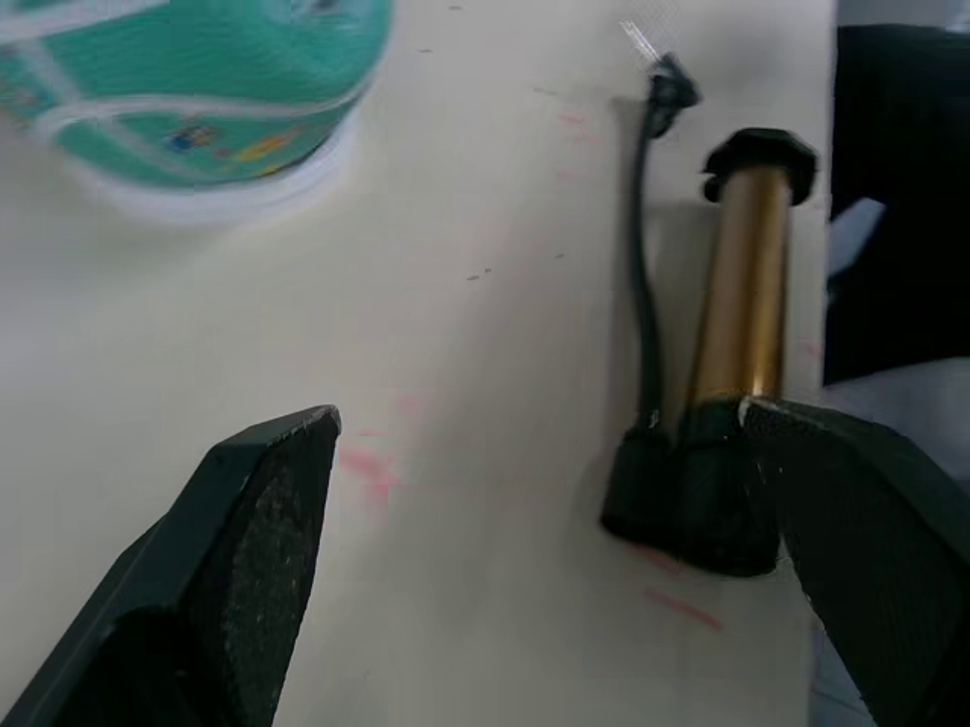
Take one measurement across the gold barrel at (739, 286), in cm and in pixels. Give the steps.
Real span ≈ 2.4 cm
Edge pixels: (710, 282), (783, 294)
Span in the image = √((783 − 710)² + (294 − 282)²) = 74 px
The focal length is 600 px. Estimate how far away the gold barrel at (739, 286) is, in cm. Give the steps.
Distance = focal length × real span / span in the image = 600 × 2.4 / 74 = 19.5 cm
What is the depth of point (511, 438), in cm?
17.6
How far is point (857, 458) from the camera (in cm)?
7.3
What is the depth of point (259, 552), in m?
0.068
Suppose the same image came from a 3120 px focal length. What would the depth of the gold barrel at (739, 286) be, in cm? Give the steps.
Distance = focal length × real span / span in the image = 3120 × 2.4 / 74 = 101.2 cm
